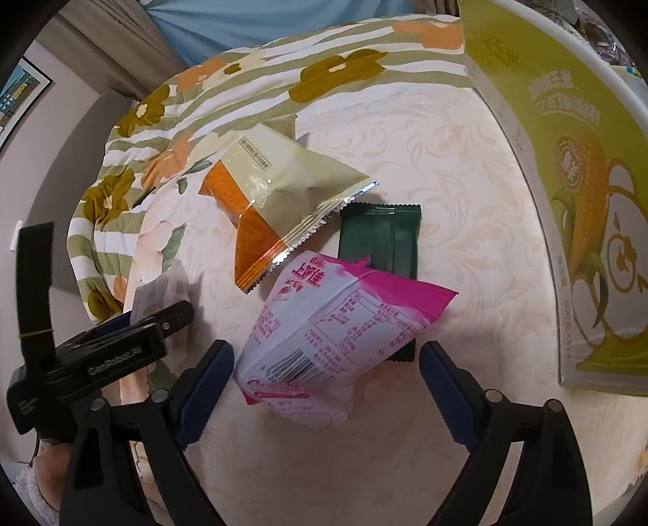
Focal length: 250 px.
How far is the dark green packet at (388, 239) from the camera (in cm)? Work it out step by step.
Actual size ~ 4.8 cm
Opposite edges: (339, 236), (416, 242)
Apparent size = sqrt((416 - 339)**2 + (242 - 236)**2) = 77 px
Distance = focal length * actual size / apparent size = 250 * 4.8 / 77 = 15.6 cm
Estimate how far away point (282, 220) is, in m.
0.137
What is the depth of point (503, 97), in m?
0.111
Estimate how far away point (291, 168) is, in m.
0.130
